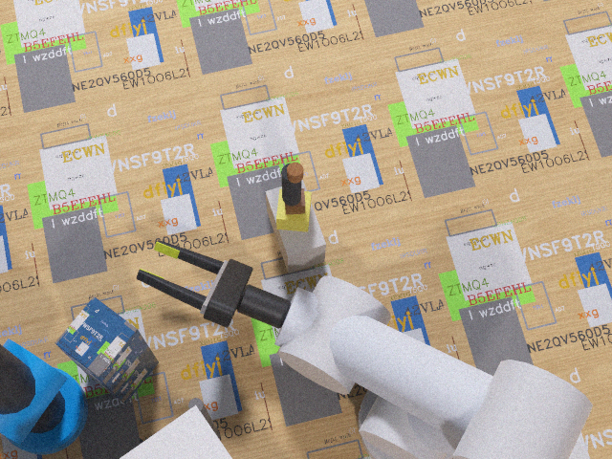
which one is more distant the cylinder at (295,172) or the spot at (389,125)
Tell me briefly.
The spot at (389,125).

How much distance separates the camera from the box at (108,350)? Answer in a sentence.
I'd say 121 cm.

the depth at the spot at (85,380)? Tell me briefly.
140 cm from the camera.

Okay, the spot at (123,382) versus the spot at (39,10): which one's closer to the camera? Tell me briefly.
Going with the spot at (123,382).

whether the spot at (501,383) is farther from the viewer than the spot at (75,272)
no

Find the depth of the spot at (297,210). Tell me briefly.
Approximately 134 cm.

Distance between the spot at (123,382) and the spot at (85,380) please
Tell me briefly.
About 11 cm apart.

